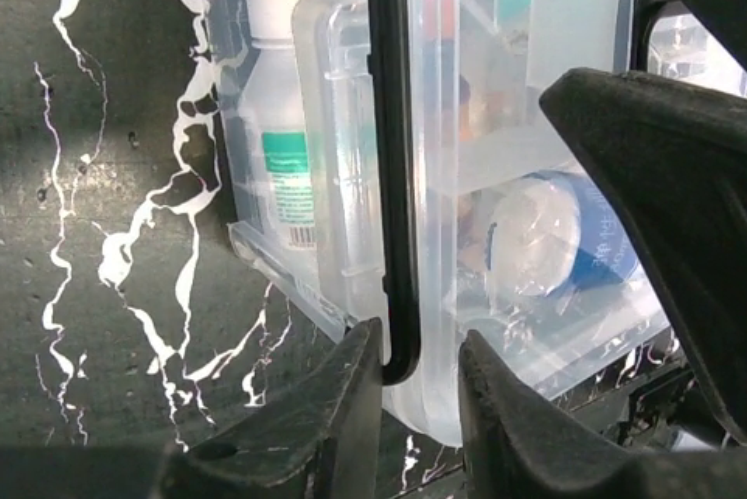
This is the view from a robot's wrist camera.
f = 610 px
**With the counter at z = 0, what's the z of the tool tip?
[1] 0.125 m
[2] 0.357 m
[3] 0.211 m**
1

